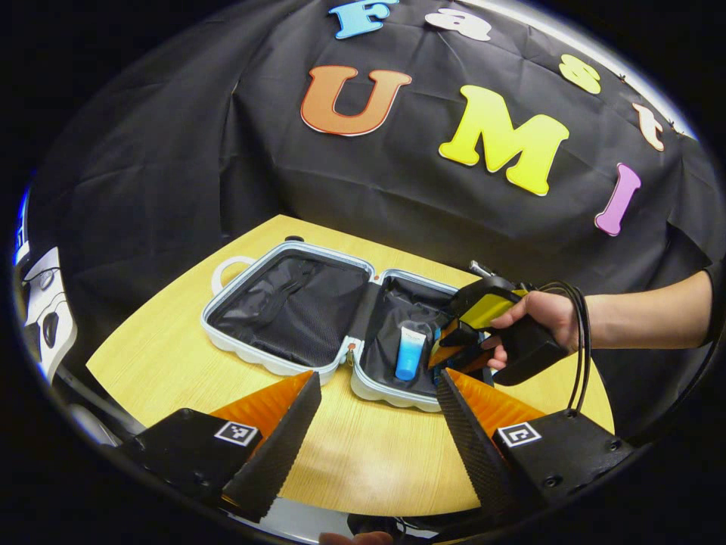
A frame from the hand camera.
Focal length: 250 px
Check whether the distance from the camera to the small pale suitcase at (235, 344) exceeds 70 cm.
no
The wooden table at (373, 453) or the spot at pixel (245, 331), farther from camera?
I'd go with the spot at pixel (245, 331).
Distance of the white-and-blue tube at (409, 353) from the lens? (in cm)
It's about 36.2 cm away.
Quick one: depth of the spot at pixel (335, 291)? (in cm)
Approximately 43.5 cm.
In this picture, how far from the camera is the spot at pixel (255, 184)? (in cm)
68.3 cm.
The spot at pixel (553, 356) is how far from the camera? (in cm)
I'd say 15.6 cm.
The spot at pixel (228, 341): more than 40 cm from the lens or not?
no
